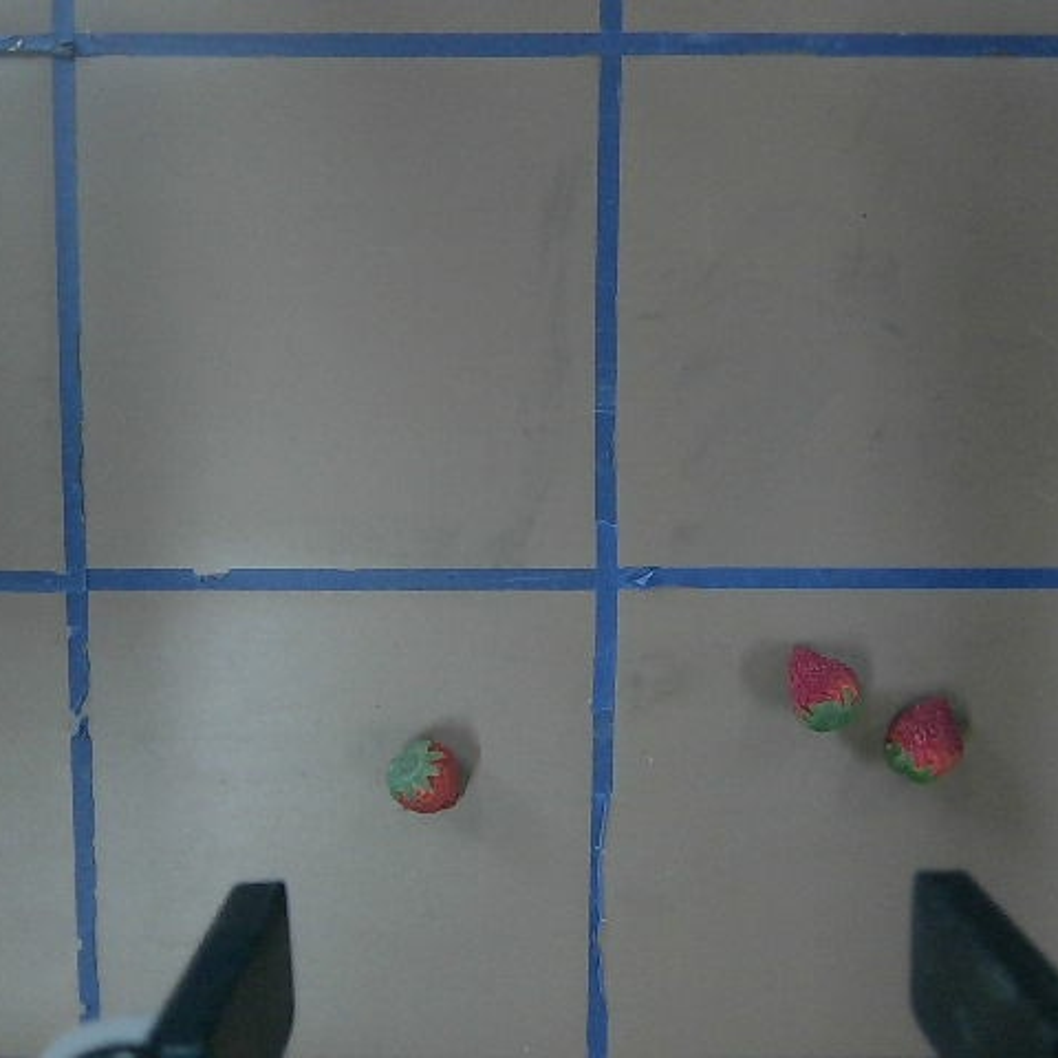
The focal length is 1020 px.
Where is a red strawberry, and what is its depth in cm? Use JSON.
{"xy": [825, 684], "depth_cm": 44.5}
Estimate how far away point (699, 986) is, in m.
0.485
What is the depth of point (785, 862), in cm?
47.9
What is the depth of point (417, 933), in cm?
48.2
